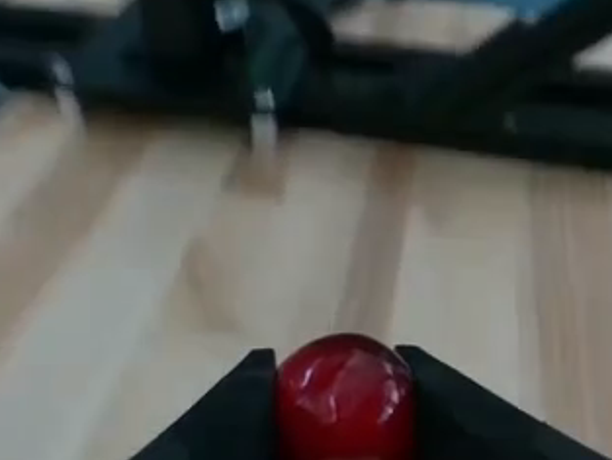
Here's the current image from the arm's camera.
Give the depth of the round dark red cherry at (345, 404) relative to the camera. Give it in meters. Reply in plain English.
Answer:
In this image, the depth of the round dark red cherry at (345, 404) is roughly 0.087 m.
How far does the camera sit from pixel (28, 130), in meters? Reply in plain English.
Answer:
The depth of pixel (28, 130) is 0.332 m.
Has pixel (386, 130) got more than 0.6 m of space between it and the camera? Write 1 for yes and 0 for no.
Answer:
0
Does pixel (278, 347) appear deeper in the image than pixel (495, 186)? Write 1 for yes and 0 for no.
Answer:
0
